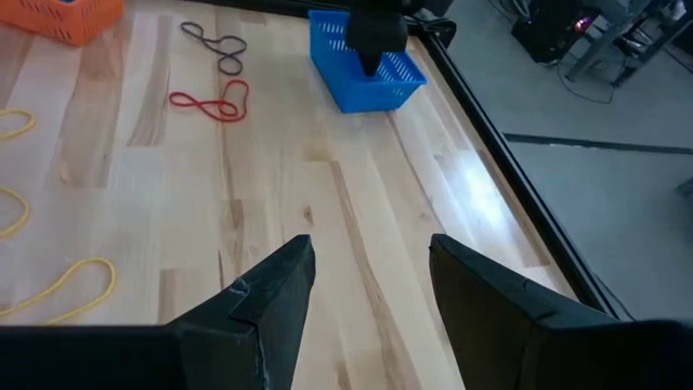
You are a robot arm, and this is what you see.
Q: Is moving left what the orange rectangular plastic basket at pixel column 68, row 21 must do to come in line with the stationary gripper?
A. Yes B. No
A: B
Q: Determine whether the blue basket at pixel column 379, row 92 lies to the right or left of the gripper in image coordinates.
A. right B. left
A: A
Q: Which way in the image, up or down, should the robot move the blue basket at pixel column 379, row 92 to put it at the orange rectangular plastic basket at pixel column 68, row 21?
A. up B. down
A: A
